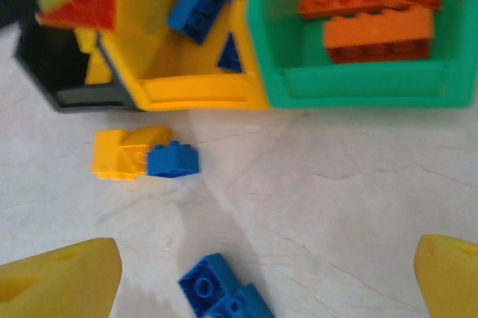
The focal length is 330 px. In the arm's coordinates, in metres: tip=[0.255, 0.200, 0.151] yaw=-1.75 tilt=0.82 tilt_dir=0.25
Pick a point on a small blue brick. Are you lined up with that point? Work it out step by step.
Small blue brick: at (172, 161)
Where the gripper would land if it went straight down: (352, 235)
Error right in the image ≈ -0.127 m
Error up in the image ≈ 0.055 m
Image right, in the arm's axes = (cos(yaw), sin(yaw)) = (cos(-1.75), sin(-1.75)) = (-0.178, -0.984)
Image up, in the arm's axes = (-sin(yaw), cos(yaw)) = (0.984, -0.178)
Move = error right * image right + error up * image up = -0.127 * (-0.178, -0.984) + 0.055 * (0.984, -0.178) = (0.077, 0.115) m
Target = tip + move = (0.255, 0.200) + (0.077, 0.115) = (0.332, 0.315) m
Distance to move = sqrt(0.077^2 + 0.115^2) = 0.138 m
Lined up (within 0.02 m)? 0.138 >= 0.02, so no
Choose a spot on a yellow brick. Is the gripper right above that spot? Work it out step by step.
Yellow brick: at (126, 153)
Where the gripper would land if it went straight down: (352, 235)
Error right in the image ≈ -0.184 m
Error up in the image ≈ 0.067 m
Image right, in the arm's axes = (cos(yaw), sin(yaw)) = (cos(-1.75), sin(-1.75)) = (-0.178, -0.984)
Image up, in the arm's axes = (-sin(yaw), cos(yaw)) = (0.984, -0.178)
Move = error right * image right + error up * image up = -0.184 * (-0.178, -0.984) + 0.067 * (0.984, -0.178) = (0.099, 0.169) m
Target = tip + move = (0.255, 0.200) + (0.099, 0.169) = (0.354, 0.369) m
Distance to move = sqrt(0.099^2 + 0.169^2) = 0.196 m
Lined up (within 0.02 m)? 0.196 >= 0.02, so no
